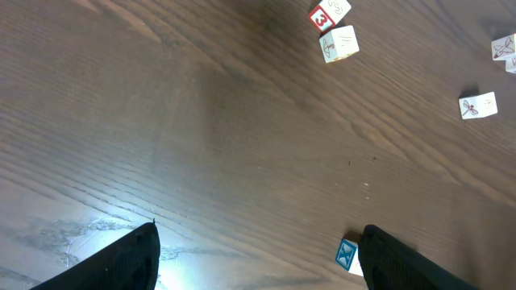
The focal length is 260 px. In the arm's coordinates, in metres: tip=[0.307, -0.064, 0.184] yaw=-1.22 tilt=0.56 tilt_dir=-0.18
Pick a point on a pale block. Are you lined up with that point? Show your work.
Pale block: pixel (477, 105)
Where the gripper would land: (204, 179)
Gap right in the image ≈ 0.358 m
Gap up in the image ≈ 0.095 m
Image right, in the arm's axes = (cos(yaw), sin(yaw)) = (cos(-1.22), sin(-1.22)) = (0.344, -0.939)
Image up, in the arm's axes = (-sin(yaw), cos(yaw)) = (0.939, 0.344)
Move = gap right × image right + gap up × image up = 0.358 × (0.344, -0.939) + 0.095 × (0.939, 0.344) = (0.212, -0.303) m
New position = tip + move = (0.307, -0.064) + (0.212, -0.303) = (0.519, -0.367) m
Distance to move = √(0.212² + (-0.303)²) = 0.370 m
Lined up (within 0.02 m)? 0.370 ≥ 0.02, so no
